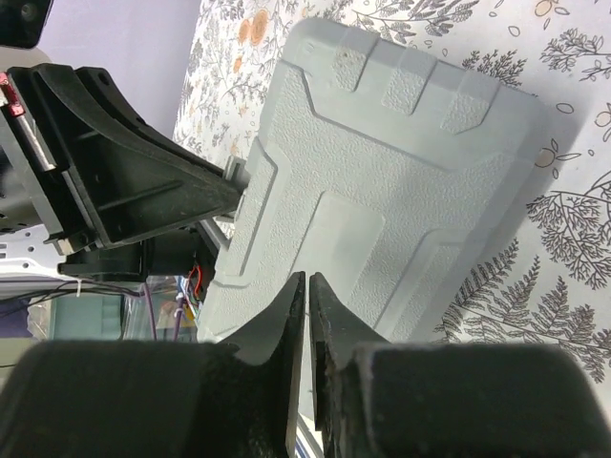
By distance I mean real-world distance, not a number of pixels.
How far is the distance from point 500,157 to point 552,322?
7.7 cm

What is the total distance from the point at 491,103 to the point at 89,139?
198 millimetres

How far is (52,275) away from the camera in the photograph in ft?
1.320

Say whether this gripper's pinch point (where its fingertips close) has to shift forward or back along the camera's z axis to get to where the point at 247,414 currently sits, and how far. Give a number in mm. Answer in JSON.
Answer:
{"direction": "back", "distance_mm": 104}

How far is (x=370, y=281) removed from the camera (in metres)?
0.178

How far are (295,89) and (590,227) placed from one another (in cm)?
13.7

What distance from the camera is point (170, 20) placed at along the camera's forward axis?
2.009 ft

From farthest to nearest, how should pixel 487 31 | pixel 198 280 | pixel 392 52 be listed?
1. pixel 198 280
2. pixel 487 31
3. pixel 392 52

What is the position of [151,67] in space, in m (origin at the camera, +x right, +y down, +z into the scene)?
(-0.268, -0.283, 0.631)

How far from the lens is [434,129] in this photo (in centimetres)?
15.2

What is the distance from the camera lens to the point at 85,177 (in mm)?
199

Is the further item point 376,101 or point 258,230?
point 258,230

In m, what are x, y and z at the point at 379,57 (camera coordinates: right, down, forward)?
(0.029, -0.072, 0.152)

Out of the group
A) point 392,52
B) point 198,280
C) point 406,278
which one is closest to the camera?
point 392,52

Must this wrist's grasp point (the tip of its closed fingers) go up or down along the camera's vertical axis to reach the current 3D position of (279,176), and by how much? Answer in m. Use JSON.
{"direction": "up", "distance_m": 0.046}

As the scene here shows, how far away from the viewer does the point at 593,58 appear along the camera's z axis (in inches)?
6.19

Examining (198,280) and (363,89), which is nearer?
(363,89)

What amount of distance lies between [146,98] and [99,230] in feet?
1.735

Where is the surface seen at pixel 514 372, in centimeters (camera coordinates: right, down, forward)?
(1.8, 1.2, 3.2)

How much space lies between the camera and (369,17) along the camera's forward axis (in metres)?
0.270

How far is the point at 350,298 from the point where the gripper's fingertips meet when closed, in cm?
4.2

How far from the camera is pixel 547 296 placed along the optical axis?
165 mm

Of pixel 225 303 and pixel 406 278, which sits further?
pixel 225 303

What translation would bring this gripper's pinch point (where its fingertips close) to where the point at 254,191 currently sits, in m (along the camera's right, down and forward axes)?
(-0.026, -0.039, 0.034)

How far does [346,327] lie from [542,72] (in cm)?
16.4

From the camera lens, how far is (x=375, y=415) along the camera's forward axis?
3.1cm

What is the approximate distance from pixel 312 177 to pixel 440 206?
0.058 m
